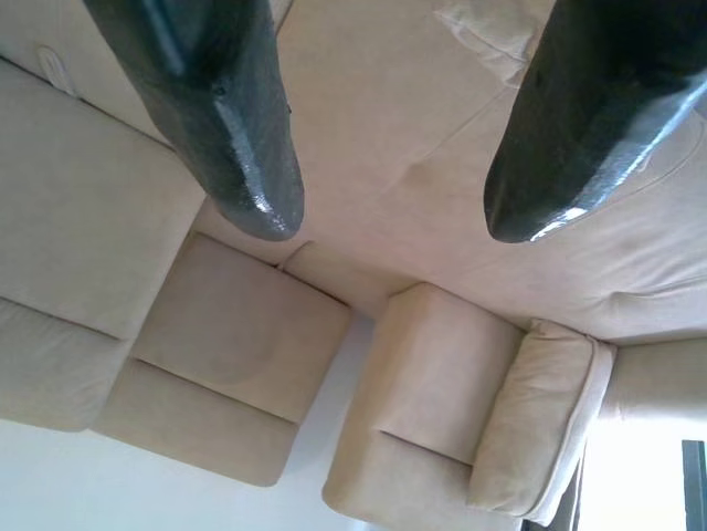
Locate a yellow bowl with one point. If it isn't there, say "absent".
absent
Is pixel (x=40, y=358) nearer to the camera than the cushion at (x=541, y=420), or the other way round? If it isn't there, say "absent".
Pixel (x=40, y=358).
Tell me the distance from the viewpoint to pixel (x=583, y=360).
103.1 centimeters.
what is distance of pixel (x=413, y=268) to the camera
105.4 centimeters.
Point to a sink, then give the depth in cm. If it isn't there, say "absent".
absent
